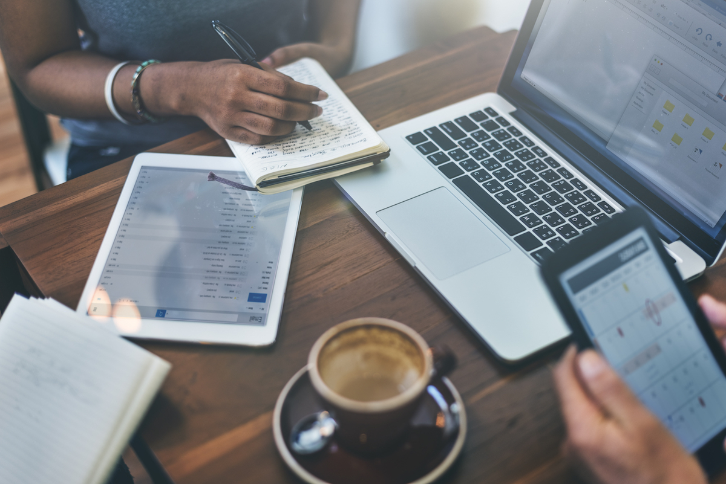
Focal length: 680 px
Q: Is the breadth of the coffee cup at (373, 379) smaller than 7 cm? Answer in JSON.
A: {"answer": false}
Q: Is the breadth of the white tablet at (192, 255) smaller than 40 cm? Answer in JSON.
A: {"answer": true}
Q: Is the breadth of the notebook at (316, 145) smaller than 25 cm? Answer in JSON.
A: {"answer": true}
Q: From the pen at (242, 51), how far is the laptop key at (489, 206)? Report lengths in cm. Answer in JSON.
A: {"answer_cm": 30.2}
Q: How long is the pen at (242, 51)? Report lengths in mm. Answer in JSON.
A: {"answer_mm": 151}
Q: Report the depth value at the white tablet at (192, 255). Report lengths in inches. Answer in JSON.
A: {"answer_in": 23.1}
